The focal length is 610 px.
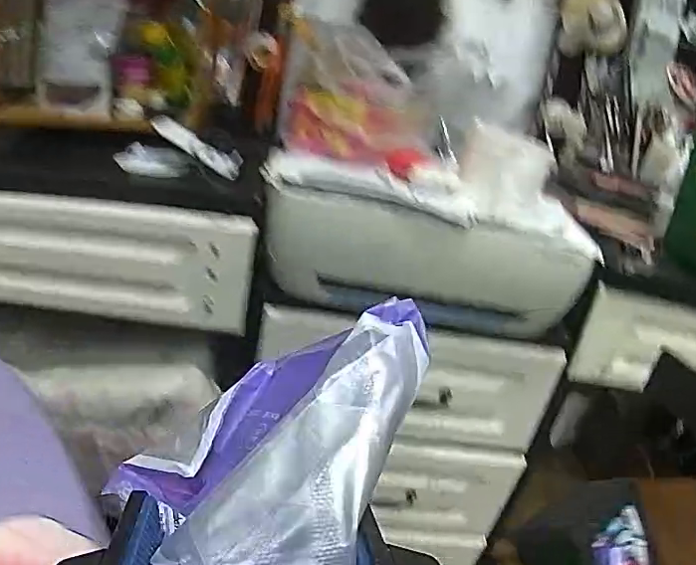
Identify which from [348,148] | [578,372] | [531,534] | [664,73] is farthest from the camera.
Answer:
[664,73]

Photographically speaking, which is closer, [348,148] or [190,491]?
[190,491]

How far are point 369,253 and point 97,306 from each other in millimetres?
352

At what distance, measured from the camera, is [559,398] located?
0.871m

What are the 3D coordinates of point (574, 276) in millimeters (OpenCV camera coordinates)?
(287, -13, 737)

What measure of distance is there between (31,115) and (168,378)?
449 millimetres

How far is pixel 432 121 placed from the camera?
85.8 cm

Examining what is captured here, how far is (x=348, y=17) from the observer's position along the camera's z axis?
3.294 ft

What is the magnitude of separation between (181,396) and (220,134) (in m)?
0.413

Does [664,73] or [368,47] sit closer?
[368,47]

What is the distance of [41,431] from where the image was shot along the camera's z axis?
0.319 meters

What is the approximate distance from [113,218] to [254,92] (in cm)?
39.0

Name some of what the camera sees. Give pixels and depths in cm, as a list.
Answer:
- grey printer (426, 260): 71.3 cm

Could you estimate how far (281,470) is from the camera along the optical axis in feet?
0.401

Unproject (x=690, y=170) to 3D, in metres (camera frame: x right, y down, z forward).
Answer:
(0.555, -0.190, 0.862)

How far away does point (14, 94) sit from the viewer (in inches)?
34.57

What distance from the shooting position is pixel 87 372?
0.786m

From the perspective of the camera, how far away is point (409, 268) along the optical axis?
718mm
